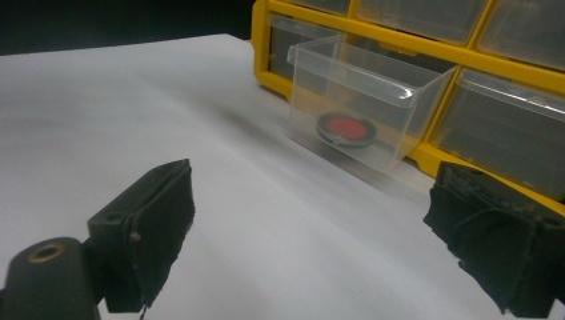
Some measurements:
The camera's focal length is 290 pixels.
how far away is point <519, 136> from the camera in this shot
Roughly 0.242 m.
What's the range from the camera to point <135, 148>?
Roughly 0.283 m.
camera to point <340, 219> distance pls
Roughly 0.233 m.
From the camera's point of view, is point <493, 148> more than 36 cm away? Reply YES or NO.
NO.
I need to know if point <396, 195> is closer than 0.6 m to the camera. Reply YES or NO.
YES.
